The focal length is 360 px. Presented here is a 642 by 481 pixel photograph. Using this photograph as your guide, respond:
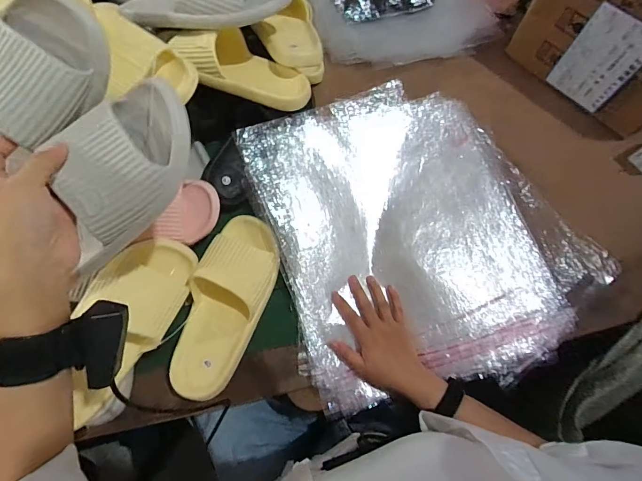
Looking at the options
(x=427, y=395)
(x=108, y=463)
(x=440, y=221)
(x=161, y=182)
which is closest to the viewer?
(x=161, y=182)

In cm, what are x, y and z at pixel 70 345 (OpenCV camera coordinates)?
(-20.7, 8.7, 29.6)

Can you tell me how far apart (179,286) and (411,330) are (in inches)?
13.10

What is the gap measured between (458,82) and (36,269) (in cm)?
70.0

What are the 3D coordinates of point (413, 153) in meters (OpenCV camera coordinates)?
(0.146, -0.137, 0.566)

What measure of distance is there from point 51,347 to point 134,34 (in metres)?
0.372

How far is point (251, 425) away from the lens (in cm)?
55.6

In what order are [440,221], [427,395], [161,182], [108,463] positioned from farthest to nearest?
[108,463], [440,221], [427,395], [161,182]

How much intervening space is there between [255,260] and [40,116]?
28.7 centimetres

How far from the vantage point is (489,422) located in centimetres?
44.6

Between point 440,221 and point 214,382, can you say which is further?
point 440,221

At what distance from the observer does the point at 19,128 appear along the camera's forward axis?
0.307 meters

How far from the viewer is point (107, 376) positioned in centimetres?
31.6

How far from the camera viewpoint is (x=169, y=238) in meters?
0.497

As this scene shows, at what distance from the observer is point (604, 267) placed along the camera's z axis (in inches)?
22.11

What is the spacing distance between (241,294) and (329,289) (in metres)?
0.124

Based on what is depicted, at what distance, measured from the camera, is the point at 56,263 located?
28.4 centimetres

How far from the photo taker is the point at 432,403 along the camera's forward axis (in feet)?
1.507

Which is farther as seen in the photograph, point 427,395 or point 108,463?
point 108,463

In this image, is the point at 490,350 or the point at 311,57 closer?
the point at 490,350

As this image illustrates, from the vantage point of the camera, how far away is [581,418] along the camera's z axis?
20.56 inches

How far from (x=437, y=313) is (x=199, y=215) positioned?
1.207ft

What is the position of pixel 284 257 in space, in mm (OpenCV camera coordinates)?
(-53, 24, 512)
